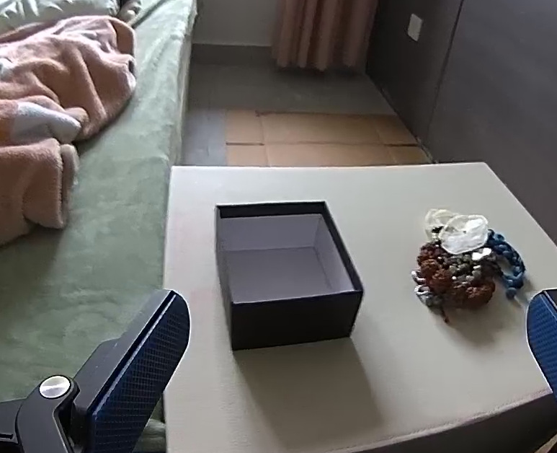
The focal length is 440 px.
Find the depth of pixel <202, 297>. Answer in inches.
15.1 inches or so.
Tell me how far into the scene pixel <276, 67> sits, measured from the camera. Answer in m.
Roughly 1.934 meters.
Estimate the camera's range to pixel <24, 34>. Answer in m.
It's about 0.751 meters away.
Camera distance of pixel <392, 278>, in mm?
It's roughly 422 millimeters from the lens.
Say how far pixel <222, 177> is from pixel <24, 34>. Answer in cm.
The distance is about 61.5 centimeters.
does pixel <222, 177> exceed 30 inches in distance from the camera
No
